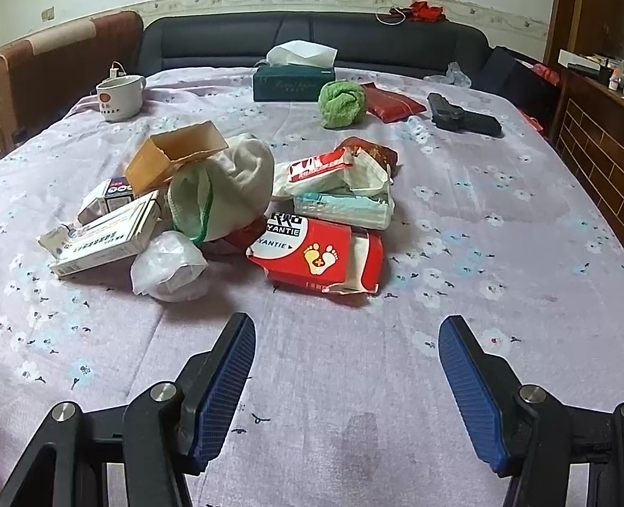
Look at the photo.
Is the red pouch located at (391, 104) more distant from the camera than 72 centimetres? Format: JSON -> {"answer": false}
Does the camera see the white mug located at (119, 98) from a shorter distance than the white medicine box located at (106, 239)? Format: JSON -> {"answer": false}
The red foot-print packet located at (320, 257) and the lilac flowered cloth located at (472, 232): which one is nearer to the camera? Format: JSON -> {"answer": "red foot-print packet"}
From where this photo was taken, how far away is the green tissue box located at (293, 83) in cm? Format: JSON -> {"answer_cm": 57.3}
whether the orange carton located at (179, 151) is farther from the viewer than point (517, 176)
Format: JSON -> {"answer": false}
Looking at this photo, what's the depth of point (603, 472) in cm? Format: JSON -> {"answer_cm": 4.8}
